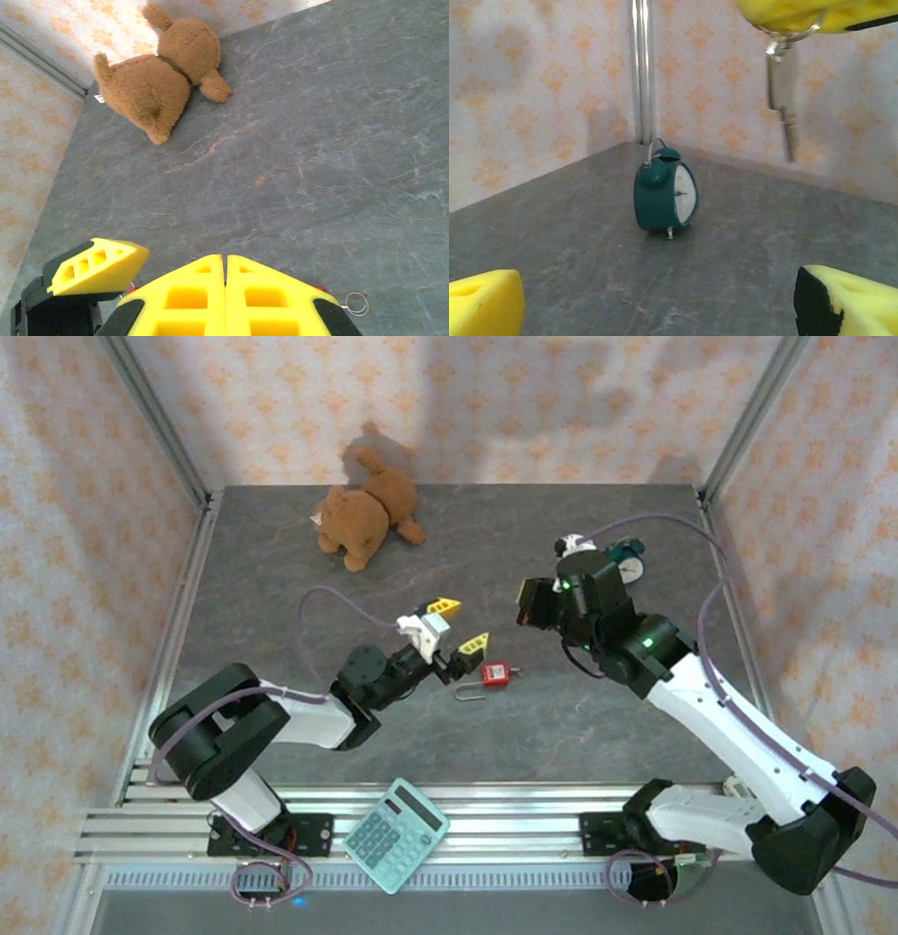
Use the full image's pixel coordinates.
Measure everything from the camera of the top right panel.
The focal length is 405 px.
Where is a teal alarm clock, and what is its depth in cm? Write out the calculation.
Location: (665, 194)
Opposite edges: (666, 147), (666, 231)
Apparent size = 231 - 147 = 84 px
True size ≈ 10.5 cm
Depth = focal length * true size / apparent size = 405 * 10.5 / 84 = 50.6 cm
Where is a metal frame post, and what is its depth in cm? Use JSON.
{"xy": [640, 14], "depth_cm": 79.0}
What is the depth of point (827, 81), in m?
0.62
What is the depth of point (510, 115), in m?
0.63
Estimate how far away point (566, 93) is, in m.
0.71
